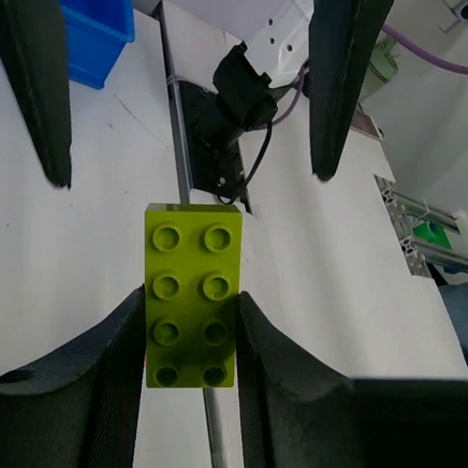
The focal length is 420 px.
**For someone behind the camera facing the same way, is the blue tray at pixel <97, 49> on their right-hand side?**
No.

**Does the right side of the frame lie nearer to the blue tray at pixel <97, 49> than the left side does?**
No.

